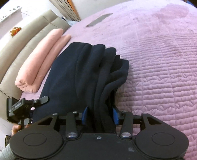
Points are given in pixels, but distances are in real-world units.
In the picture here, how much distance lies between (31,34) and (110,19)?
118.8 centimetres

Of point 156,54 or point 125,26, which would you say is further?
point 125,26

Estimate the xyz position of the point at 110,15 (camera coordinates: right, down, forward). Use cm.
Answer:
(10.4, -63.2, 63.3)

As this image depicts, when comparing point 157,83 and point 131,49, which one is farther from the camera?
point 131,49

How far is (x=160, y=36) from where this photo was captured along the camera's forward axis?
24.7cm

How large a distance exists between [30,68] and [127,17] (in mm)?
770

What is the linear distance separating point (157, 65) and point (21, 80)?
0.75 meters

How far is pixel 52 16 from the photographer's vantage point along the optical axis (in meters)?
1.15

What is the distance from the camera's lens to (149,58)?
0.23 metres

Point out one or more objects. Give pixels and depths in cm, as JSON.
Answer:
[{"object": "pillows", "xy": [40, 59], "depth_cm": 57.2}, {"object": "bedspread", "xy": [160, 73], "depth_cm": 19.2}]

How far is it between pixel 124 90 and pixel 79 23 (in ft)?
4.45

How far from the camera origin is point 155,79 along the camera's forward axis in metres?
0.19

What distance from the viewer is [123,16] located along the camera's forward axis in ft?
1.64

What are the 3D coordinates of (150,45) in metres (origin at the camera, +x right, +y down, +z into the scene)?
(0.173, -0.140, 0.251)

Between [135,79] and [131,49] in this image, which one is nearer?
[135,79]

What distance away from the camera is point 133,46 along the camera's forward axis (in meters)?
0.29

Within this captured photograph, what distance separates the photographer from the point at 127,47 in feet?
0.99

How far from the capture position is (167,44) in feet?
0.71
